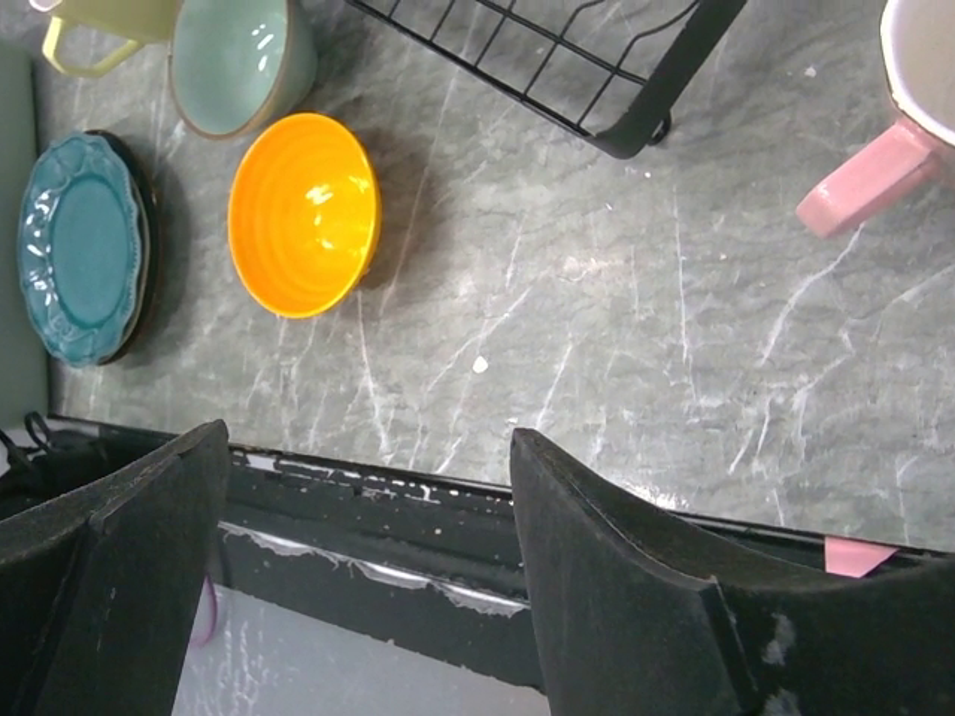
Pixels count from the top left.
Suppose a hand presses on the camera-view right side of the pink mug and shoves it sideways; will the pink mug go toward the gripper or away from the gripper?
toward the gripper
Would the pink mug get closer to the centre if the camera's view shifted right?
yes
